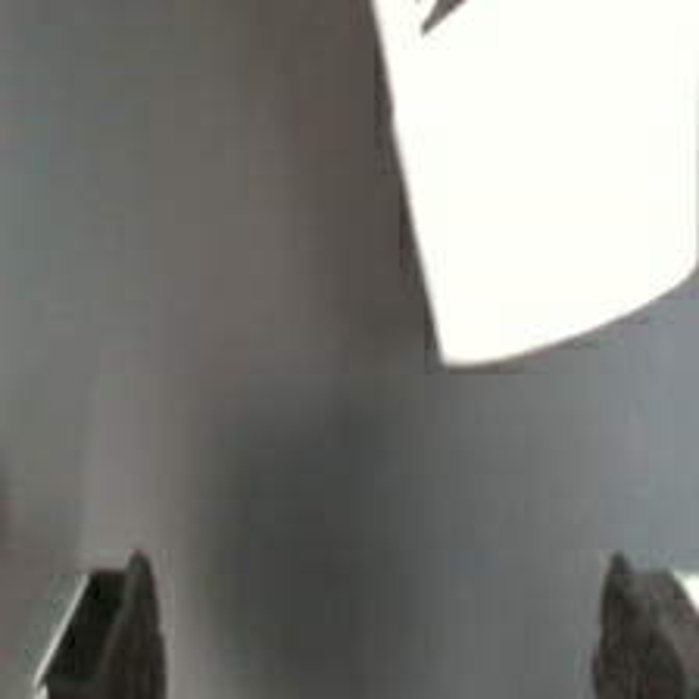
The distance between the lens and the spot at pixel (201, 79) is 16.1 centimeters.
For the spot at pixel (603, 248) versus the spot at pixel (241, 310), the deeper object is the spot at pixel (241, 310).
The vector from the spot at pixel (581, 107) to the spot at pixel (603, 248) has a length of 1.7 centimeters.
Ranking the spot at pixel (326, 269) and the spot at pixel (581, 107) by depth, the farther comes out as the spot at pixel (326, 269).
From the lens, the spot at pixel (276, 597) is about 15.5 centimeters away.
